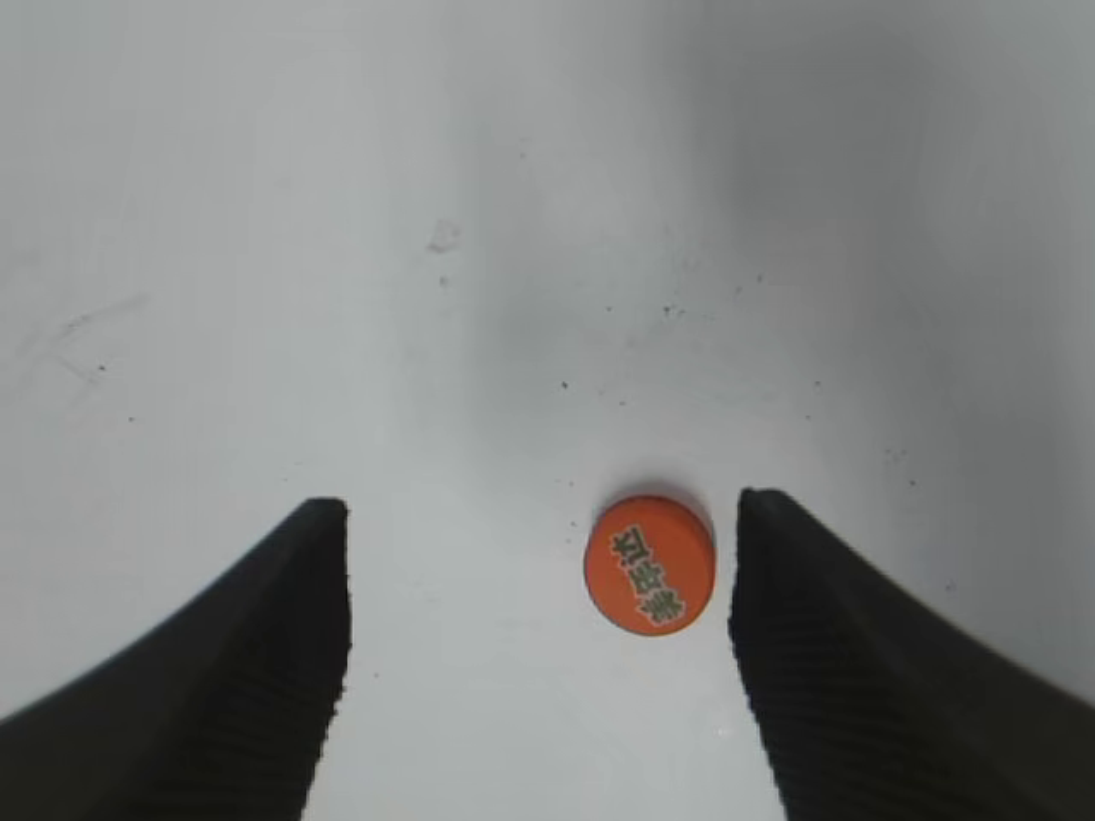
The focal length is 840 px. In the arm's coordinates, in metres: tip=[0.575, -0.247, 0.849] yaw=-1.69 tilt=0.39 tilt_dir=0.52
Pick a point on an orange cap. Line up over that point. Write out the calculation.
Orange cap: at (652, 551)
Spot straight below the gripper: (606, 463)
Gap right in the image ~ 0.012 m
Gap up in the image ~ -0.015 m
Image right, in the arm's axes = (cos(yaw), sin(yaw)) = (cos(-1.69), sin(-1.69)) = (-0.119, -0.993)
Image up, in the arm's axes = (-sin(yaw), cos(yaw)) = (0.993, -0.119)
Move = gap right * image right + gap up * image up = 0.012 * (-0.119, -0.993) + (-0.015) * (0.993, -0.119) = (-0.016, -0.010) m
Goal = tip + move = (0.575, -0.247) + (-0.016, -0.010) = (0.559, -0.257) m
Distance to move = sqrt((-0.016)**2 + (-0.010)**2) = 0.019 m
Lined up already (within 0.02 m)? 0.019 < 0.02, so yes
